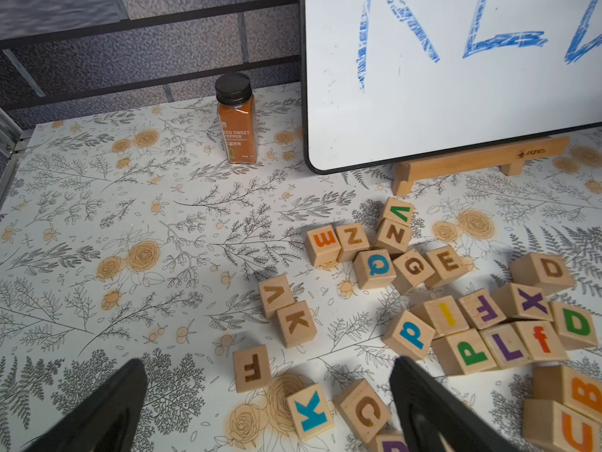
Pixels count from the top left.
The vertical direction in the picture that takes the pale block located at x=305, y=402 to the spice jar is up.
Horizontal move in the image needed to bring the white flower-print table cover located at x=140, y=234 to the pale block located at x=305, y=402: right.
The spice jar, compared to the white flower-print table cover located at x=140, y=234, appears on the right side in the image.
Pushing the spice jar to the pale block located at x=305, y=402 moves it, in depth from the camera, closer
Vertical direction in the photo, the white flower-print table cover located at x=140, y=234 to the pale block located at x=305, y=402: down.
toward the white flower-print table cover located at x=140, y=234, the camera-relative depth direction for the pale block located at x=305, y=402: farther
